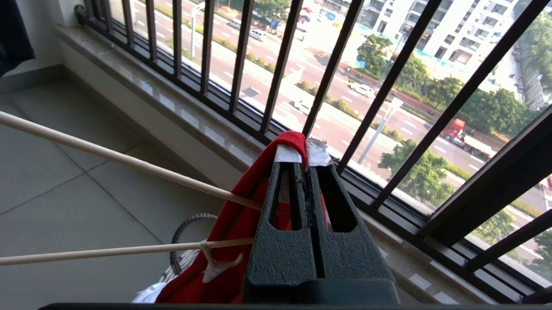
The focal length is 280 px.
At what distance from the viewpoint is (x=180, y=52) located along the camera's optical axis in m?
0.982

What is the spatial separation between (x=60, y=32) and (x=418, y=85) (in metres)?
1.361

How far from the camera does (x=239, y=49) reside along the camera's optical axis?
31.89 inches

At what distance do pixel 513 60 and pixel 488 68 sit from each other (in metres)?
0.036

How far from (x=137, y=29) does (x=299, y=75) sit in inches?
30.65

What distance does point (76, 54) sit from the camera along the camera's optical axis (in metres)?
1.193

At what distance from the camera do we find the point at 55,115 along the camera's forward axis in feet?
3.946

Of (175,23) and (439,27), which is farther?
(175,23)

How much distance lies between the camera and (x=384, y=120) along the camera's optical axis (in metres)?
0.684

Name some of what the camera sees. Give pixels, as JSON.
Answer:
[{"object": "garment", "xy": [241, 215]}]

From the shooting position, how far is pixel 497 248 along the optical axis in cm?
61.2

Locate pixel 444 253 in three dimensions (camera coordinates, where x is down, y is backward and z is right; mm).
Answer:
(249, -698, 427)

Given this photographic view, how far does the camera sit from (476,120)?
560 mm

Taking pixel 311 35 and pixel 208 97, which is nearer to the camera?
pixel 311 35

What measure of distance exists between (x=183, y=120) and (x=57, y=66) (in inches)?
32.40

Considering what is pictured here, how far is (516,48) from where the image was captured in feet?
1.538

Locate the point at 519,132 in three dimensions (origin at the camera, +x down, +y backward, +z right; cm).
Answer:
(-4.2, -53.1, 46.9)

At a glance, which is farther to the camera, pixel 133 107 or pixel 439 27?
pixel 133 107
